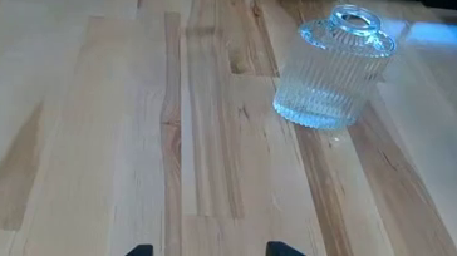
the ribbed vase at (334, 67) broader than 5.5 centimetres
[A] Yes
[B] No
[A] Yes
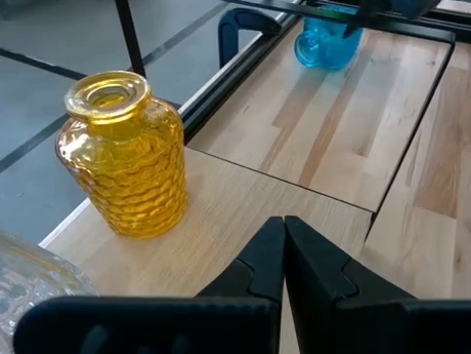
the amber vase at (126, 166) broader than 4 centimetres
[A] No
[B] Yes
[B] Yes
